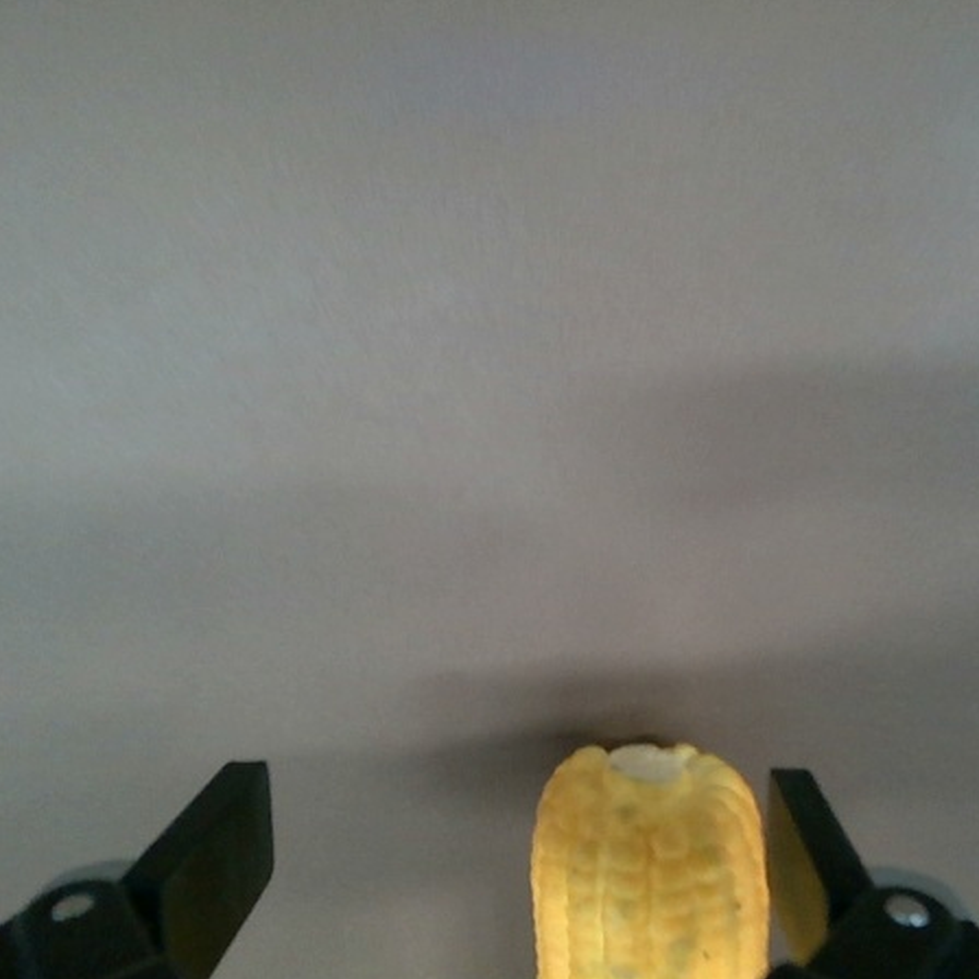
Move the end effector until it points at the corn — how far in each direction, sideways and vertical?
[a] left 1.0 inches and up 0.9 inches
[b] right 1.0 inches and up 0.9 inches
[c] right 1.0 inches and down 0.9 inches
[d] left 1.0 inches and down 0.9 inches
c
